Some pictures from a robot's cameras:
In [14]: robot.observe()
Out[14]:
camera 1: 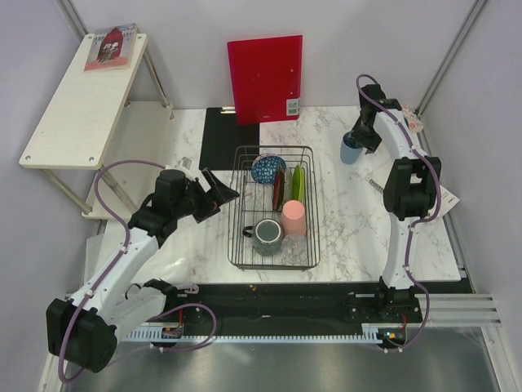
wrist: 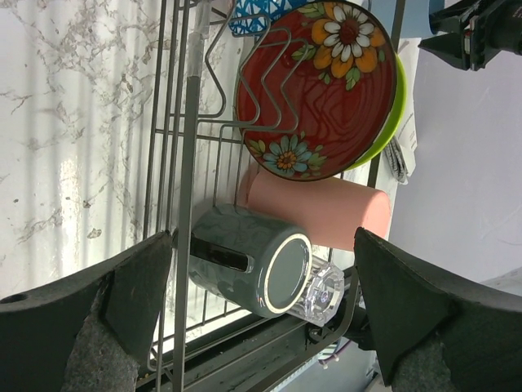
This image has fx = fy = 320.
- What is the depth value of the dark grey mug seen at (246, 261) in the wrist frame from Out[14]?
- about 24.5 centimeters
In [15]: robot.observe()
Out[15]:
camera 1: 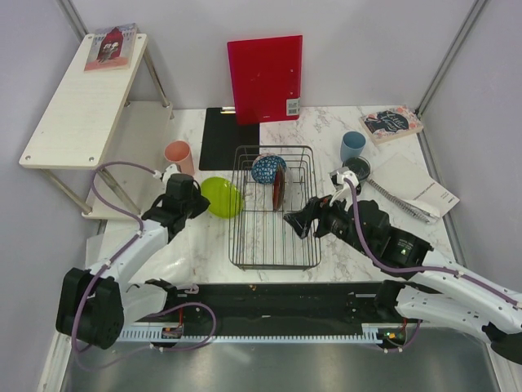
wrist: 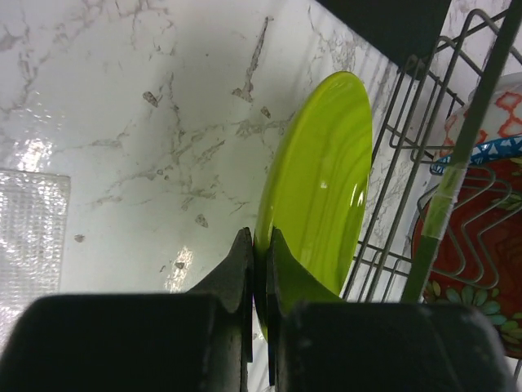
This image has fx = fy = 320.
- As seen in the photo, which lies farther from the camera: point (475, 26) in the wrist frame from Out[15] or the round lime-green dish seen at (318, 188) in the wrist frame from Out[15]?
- point (475, 26) in the wrist frame from Out[15]
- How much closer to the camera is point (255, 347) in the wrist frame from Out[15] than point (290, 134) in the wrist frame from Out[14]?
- 22.1 centimeters
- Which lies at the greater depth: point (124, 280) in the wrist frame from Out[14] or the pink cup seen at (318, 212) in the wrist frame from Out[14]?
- the pink cup seen at (318, 212) in the wrist frame from Out[14]
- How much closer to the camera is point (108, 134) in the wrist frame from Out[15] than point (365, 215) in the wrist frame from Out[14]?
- 8.7 centimeters
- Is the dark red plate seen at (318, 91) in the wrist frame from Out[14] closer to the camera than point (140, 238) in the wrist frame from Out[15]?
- no
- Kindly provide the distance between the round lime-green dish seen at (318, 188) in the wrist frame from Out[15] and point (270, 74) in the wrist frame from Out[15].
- about 9.4 centimeters
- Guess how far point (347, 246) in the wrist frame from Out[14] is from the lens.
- about 29.0 centimeters
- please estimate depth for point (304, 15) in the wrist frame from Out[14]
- about 28.9 centimeters
